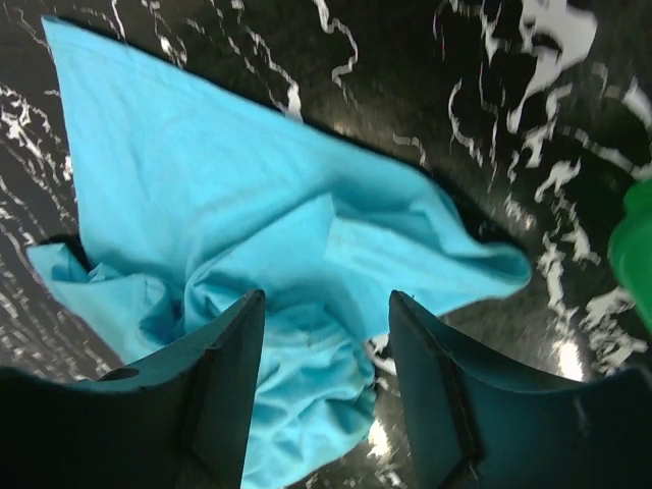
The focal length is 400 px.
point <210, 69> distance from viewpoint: 22 centimeters
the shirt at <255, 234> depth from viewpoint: 25 centimeters
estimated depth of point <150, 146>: 26 centimeters
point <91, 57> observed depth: 24 centimeters
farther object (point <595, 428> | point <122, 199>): point <122, 199>
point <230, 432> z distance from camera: 10 centimeters
